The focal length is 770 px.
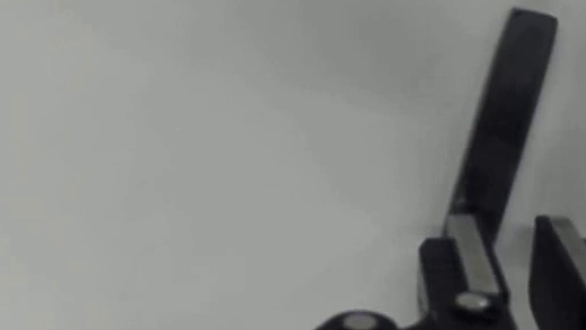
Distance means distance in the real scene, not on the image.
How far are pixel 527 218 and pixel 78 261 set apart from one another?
0.335ft

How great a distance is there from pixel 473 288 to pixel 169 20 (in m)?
0.083

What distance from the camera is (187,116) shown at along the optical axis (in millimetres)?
169

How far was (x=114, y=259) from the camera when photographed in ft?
0.588

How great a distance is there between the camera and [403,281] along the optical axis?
0.176 metres

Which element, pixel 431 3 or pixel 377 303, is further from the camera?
pixel 377 303

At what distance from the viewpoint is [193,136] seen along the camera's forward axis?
17.0 centimetres

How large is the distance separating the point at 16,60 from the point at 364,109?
7.4 cm

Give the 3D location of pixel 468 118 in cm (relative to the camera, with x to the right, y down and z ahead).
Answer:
(3.8, -1.0, 16.4)

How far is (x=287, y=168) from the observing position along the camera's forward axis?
170 mm

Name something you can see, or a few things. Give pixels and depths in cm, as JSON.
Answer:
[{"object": "knife", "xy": [504, 118], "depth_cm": 16.3}]

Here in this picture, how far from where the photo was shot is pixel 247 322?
18.1 cm

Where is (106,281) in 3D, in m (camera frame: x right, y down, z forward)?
(-0.042, 0.027, 0.181)

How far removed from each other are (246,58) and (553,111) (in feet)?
0.218

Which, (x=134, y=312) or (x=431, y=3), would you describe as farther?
(x=134, y=312)

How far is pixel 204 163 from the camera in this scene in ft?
0.562

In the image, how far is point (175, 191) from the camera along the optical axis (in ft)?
0.569
